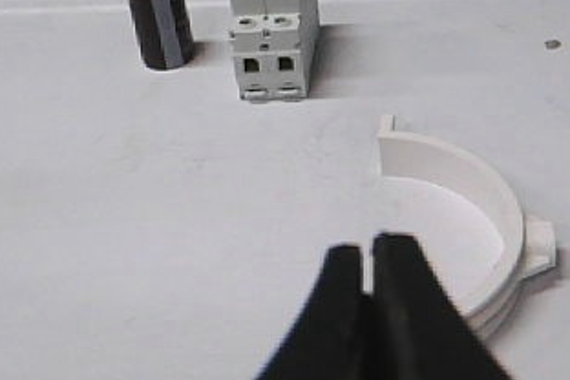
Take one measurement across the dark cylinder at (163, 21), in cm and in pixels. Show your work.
Actual size ≈ 2.7 cm
Edges: (136, 28), (186, 16)
Size in the image = √((186 − 136)² + (28 − 16)²) = 51 px
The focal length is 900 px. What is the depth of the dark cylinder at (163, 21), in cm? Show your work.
Distance = focal length × actual size ÷ size in the image = 900 × 2.7 ÷ 51 = 47.6 cm
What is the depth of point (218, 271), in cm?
36.3
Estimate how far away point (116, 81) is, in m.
0.498
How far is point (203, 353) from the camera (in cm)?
32.7
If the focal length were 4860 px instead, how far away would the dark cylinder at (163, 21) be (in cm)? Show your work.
Distance = focal length × actual size ÷ size in the image = 4860 × 2.7 ÷ 51 = 257.3 cm
